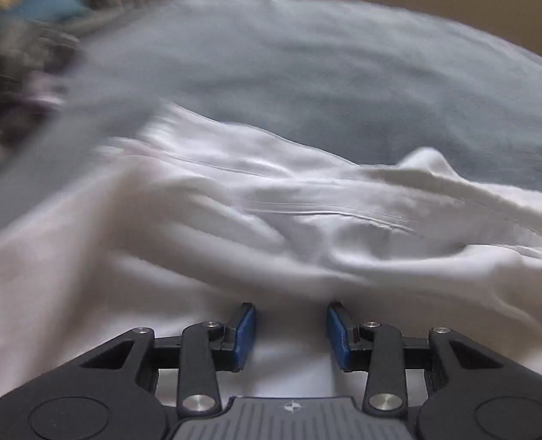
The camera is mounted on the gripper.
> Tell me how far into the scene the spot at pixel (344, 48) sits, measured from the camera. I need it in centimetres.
The camera is 30.5cm from the spot at pixel (344, 48).
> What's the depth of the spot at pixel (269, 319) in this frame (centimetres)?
It's roughly 12.4cm from the lens.
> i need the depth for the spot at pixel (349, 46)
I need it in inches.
Estimated at 12.1in.
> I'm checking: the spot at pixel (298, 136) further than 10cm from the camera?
yes
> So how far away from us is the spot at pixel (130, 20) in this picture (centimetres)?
Its depth is about 44.4cm.
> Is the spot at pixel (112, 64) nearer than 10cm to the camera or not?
no
